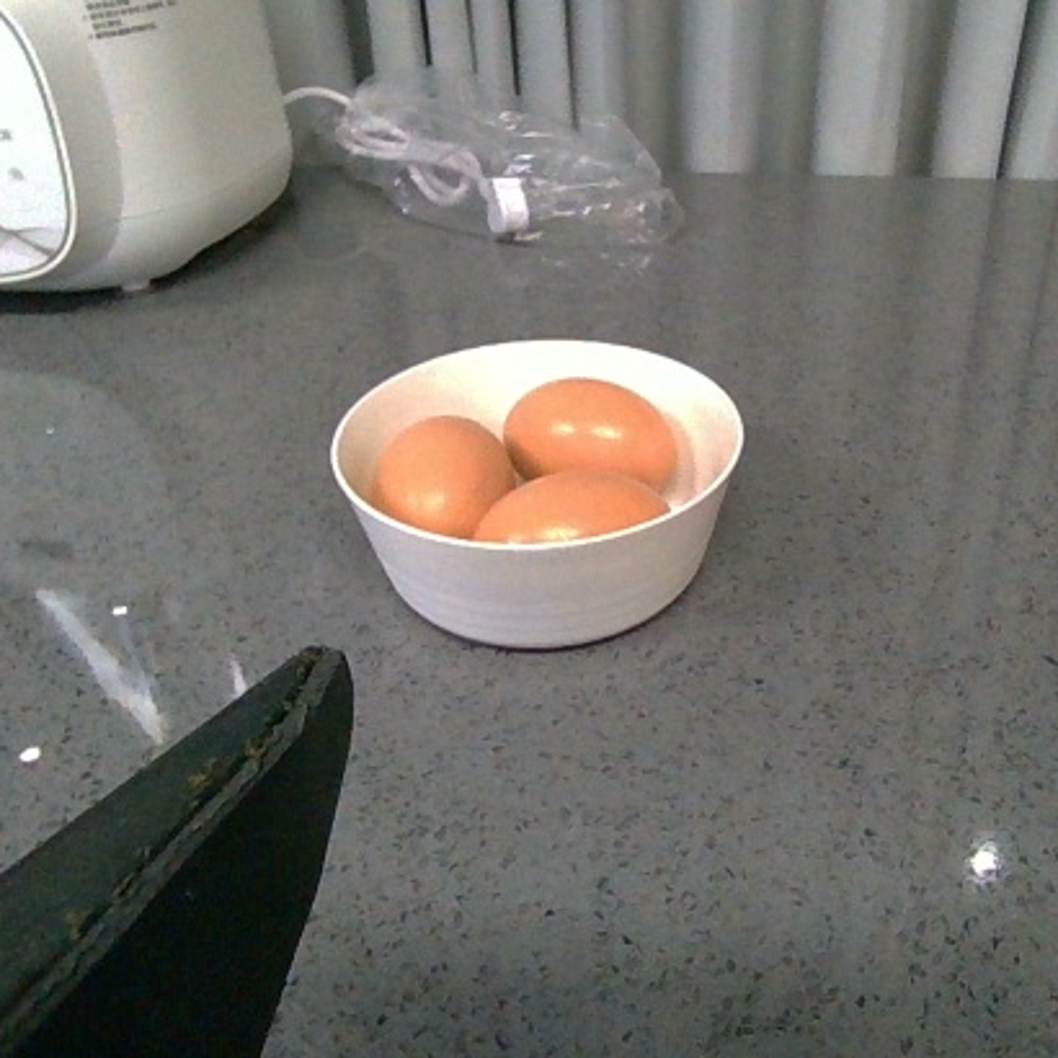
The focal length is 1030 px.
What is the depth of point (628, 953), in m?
0.210
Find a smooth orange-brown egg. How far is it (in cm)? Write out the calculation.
Position in the image: (571, 504)
Edge pixels: (483, 520), (654, 491)
Size in the image = sqrt((654 - 483)**2 + (520 - 491)**2) = 173 px
Real size ~ 4.7 cm
Distance from the camera = focal length * real size / size in the image = 1030 * 4.7 / 173 = 28.0 cm
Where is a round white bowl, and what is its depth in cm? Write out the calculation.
Position in the image: (553, 594)
Edge pixels: (347, 495), (721, 495)
Size in the image = 721 - 347 = 374 px
Real size ~ 10.5 cm
Distance from the camera = focal length * real size / size in the image = 1030 * 10.5 / 374 = 28.9 cm
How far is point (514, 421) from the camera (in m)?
0.330
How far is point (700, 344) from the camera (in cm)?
46.8
